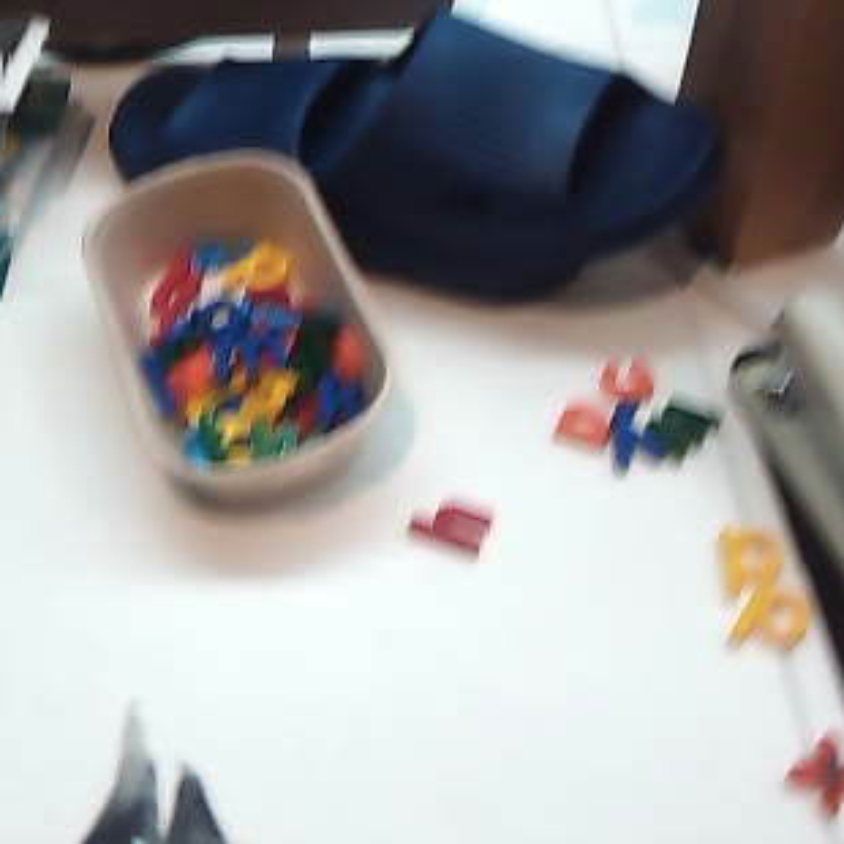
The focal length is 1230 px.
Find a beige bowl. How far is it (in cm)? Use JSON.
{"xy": [235, 194], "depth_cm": 63.0}
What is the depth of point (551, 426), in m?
0.56
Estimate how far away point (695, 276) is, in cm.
62.6
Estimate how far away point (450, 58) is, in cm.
57.8
